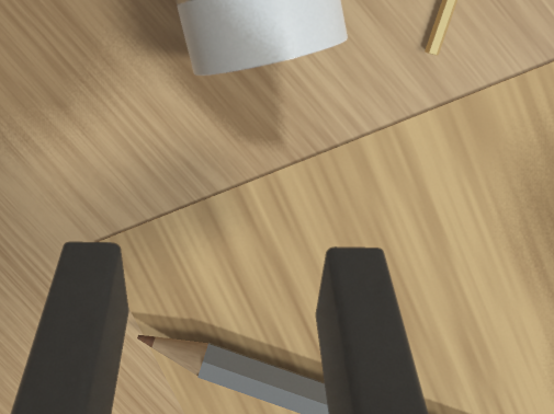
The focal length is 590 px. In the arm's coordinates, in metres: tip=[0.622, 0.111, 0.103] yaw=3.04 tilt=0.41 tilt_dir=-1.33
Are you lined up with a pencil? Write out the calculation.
Pencil: pixel (245, 374)
Where the gripper would land: (247, 205)
Offset right in the image ≈ 0.002 m
Offset up in the image ≈ -0.043 m
Image right, in the arm's axes = (cos(yaw), sin(yaw)) = (cos(3.04), sin(3.04)) = (-0.995, 0.101)
Image up, in the arm's axes = (-sin(yaw), cos(yaw)) = (-0.101, -0.995)
Move = offset right × image right + offset up × image up = 0.002 × (-0.995, 0.101) + (-0.043) × (-0.101, -0.995) = (0.002, 0.043) m
Goal = tip + move = (0.622, 0.111) + (0.002, 0.043) = (0.624, 0.154) m
Length of the move = √(0.002² + 0.043²) = 0.043 m
Lined up (within 0.02 m)? 0.043 ≥ 0.02, so no
